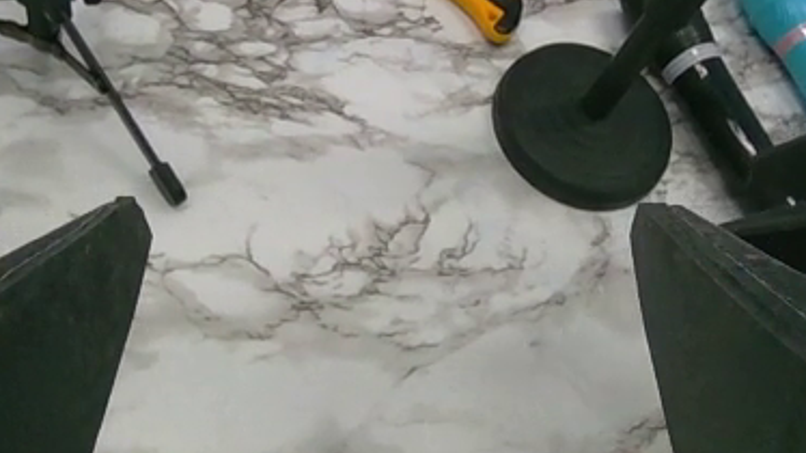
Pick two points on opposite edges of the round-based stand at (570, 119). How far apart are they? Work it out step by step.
True size: about 10.5 cm
Endpoints: (506, 72), (653, 182)
Size in pixels = sqrt((653 - 506)^2 + (182 - 72)^2) = 184 px
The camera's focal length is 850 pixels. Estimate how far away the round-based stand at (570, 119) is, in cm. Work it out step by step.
Distance from the camera = focal length * true size / size in pixels = 850 * 10.5 / 184 = 48.5 cm
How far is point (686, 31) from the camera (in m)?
0.520
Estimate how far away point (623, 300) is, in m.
0.452
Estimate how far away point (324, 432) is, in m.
0.377
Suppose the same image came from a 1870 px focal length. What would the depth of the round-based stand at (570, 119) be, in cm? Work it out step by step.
Distance from the camera = focal length * true size / size in pixels = 1870 * 10.5 / 184 = 106.7 cm
